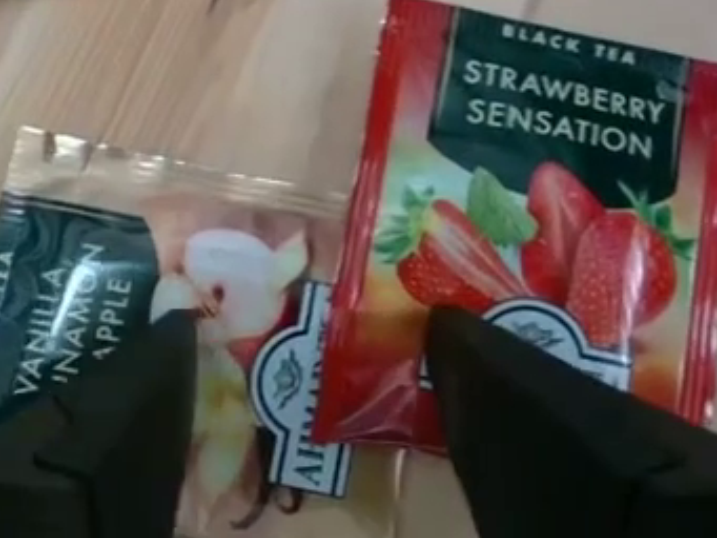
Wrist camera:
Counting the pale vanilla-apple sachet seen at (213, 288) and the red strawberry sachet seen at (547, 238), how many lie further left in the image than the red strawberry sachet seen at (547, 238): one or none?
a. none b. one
b. one

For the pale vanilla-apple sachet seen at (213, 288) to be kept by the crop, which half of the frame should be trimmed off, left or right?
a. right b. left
a. right

